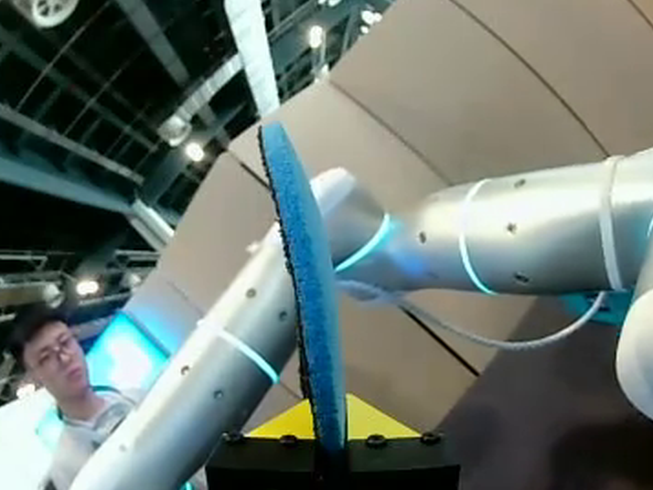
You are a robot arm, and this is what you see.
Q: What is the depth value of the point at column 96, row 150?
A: That's 21.5 feet.
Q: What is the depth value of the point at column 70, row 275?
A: That's 22.5 feet.
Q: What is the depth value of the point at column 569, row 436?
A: That's 1.6 feet.
